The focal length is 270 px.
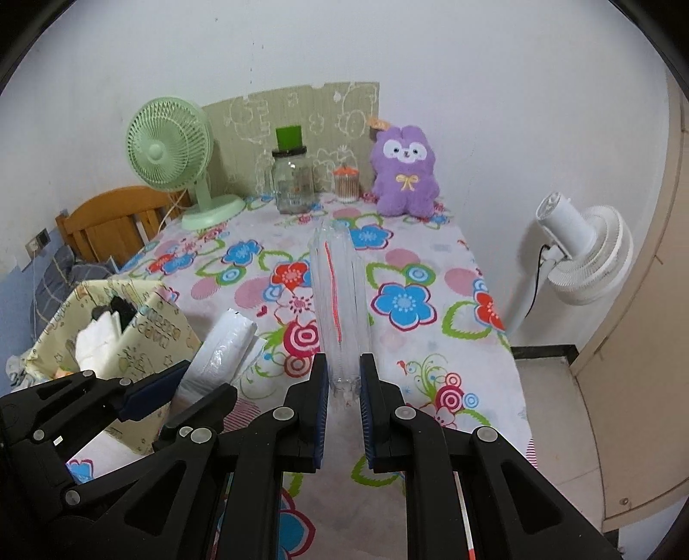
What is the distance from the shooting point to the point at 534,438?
74.2cm

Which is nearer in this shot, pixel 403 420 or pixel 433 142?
pixel 403 420

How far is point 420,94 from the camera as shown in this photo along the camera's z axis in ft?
1.493

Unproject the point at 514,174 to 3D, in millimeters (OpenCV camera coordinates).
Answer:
(450, -315, 533)

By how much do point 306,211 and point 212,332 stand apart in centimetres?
45.2

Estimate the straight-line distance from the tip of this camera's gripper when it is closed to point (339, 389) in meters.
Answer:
0.014

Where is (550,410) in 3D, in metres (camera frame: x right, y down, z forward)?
(0.912, 0.504, 0.809)

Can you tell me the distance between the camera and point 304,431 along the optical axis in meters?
0.073

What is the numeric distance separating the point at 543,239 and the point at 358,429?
791 millimetres

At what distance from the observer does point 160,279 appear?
0.395 meters

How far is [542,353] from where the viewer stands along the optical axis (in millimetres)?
985

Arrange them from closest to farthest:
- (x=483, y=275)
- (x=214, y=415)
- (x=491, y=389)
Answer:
(x=214, y=415), (x=491, y=389), (x=483, y=275)

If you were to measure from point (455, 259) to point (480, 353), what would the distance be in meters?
0.183

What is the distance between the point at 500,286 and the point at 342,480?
81.3 cm

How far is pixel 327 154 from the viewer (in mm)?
581

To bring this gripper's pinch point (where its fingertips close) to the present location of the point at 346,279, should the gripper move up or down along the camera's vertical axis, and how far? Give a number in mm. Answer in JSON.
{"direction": "up", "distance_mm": 45}

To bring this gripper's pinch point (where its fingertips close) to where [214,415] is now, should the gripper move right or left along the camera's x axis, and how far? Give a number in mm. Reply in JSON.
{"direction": "left", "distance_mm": 63}

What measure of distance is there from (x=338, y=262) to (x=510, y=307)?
0.911 metres

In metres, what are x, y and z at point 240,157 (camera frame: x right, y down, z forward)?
(-0.269, -0.365, 0.596)

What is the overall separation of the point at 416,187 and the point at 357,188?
0.145 m

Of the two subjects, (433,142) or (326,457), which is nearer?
(326,457)

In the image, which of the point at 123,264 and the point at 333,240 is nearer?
the point at 333,240

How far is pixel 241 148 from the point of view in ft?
1.904

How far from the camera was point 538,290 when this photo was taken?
0.567 metres

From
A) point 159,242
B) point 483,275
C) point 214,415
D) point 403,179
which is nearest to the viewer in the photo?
point 214,415

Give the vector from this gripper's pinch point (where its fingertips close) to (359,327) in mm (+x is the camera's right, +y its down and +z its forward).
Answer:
(8, -20, 9)

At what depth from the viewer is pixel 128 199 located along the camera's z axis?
640 mm
